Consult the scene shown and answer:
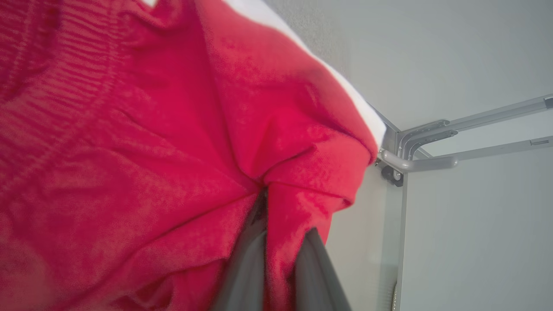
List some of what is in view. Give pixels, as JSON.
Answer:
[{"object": "garment", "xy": [130, 129]}]

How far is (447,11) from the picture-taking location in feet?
1.332

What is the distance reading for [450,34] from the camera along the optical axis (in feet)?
1.429

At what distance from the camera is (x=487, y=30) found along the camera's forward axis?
0.412 metres

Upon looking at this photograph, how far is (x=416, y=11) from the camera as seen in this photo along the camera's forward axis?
423 millimetres

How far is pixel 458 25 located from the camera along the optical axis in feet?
1.379
